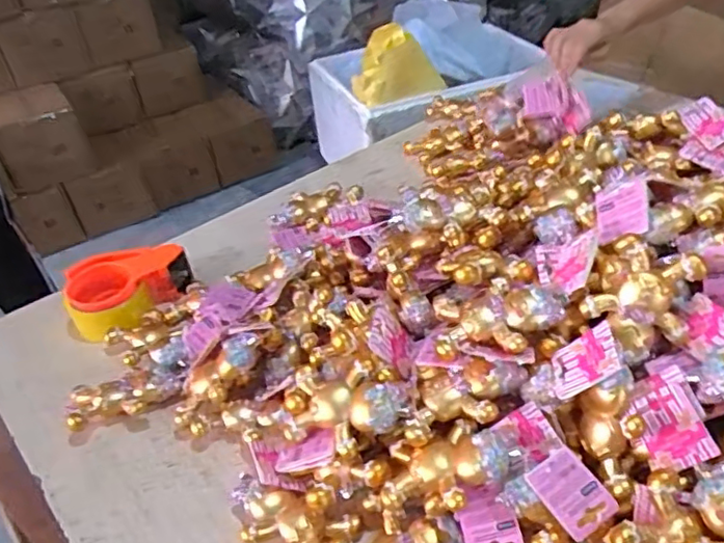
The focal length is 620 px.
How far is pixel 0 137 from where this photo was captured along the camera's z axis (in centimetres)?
248.1

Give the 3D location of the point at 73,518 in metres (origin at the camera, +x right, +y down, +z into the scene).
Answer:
(-0.271, 0.233, 0.586)

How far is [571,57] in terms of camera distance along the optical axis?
2.916 feet

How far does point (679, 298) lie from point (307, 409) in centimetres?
33.8

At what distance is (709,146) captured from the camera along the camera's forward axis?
0.681m

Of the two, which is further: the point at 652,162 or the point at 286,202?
the point at 286,202

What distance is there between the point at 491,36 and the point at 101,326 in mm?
1215

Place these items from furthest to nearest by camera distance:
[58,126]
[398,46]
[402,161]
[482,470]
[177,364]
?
[58,126] → [398,46] → [402,161] → [177,364] → [482,470]

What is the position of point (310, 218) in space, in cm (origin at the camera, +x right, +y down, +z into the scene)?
(-7.6, -7.8, 93.6)

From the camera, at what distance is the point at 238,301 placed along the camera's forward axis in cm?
73.0

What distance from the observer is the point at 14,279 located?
2.017 m

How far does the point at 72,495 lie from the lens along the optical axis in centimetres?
61.0

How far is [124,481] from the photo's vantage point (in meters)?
0.611

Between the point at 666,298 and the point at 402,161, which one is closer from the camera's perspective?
the point at 666,298

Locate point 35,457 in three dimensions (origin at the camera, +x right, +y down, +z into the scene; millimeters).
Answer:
(-338, 194, 652)

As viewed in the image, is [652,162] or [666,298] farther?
[652,162]

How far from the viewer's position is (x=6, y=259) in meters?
1.925

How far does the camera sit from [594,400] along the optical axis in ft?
1.562

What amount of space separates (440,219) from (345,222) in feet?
0.407

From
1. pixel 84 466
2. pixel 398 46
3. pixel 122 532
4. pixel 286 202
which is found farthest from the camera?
pixel 398 46

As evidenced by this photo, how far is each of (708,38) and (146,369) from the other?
1908 mm

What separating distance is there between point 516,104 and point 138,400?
2.253 feet

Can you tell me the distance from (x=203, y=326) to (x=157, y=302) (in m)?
0.152
